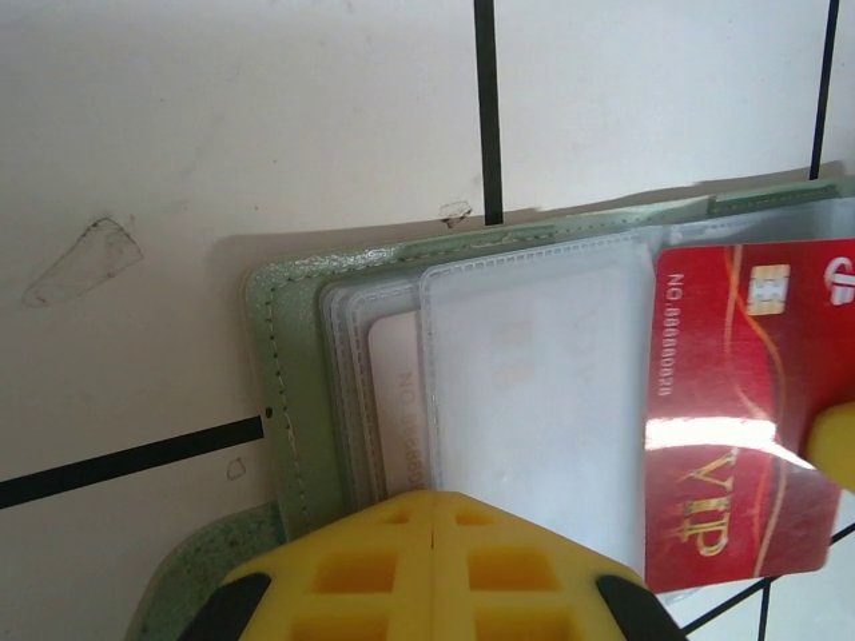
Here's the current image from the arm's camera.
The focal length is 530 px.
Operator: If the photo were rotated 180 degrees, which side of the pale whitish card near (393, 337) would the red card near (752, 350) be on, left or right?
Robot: Left
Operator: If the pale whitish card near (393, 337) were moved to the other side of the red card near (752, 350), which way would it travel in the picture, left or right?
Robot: Right
